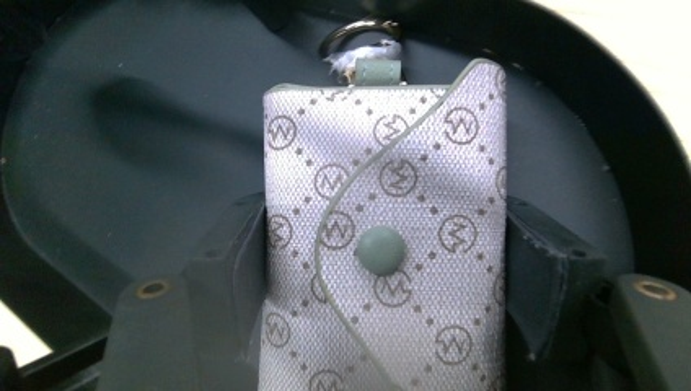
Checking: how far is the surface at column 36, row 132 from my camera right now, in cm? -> 18.3 centimetres
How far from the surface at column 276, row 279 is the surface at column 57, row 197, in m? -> 0.152 metres
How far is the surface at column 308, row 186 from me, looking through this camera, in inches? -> 3.2 inches
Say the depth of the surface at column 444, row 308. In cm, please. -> 7.8 centimetres
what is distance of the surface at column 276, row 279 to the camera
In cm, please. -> 8.4 centimetres
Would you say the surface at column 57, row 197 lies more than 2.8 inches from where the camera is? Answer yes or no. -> Yes
